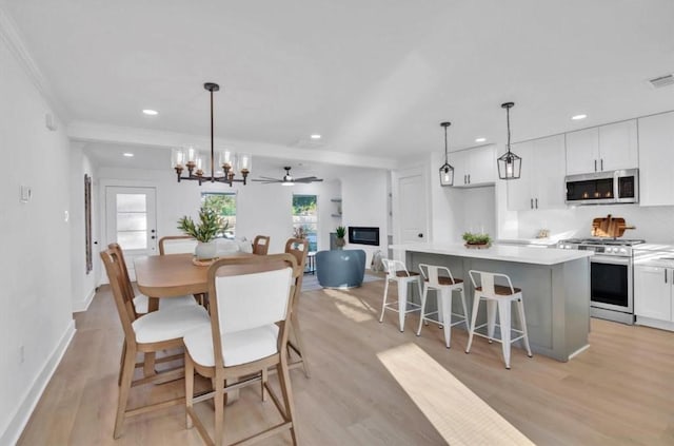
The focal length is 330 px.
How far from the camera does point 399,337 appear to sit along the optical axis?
3467 mm

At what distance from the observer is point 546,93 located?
310 centimetres

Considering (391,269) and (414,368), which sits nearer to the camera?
(414,368)

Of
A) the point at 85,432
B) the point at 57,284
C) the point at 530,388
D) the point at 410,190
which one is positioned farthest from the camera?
the point at 410,190

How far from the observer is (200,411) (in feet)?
7.17

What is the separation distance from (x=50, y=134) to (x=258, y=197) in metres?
5.33

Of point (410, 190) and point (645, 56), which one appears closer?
point (645, 56)

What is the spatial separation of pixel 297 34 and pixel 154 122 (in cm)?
256

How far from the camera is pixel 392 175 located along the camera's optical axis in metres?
6.59

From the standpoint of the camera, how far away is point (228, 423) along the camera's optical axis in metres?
2.06

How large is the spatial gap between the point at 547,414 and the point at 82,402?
3137 mm

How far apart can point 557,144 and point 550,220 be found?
115 cm

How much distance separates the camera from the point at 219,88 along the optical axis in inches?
113

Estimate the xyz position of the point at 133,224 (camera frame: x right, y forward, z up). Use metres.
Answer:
(-4.34, 7.03, -0.02)

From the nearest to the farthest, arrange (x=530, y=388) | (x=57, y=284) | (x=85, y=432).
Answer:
(x=85, y=432)
(x=530, y=388)
(x=57, y=284)

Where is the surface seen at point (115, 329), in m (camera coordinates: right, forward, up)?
(-2.63, 3.92, -1.26)

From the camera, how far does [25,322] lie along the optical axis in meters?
2.28

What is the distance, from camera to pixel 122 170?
6871 mm

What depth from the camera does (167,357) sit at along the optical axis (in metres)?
2.73

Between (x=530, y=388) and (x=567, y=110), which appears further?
(x=567, y=110)

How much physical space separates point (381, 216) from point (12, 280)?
6323 mm

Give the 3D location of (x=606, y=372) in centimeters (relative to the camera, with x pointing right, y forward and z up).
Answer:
(215, 264, -119)

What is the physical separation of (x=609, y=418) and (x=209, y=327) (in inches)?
99.3
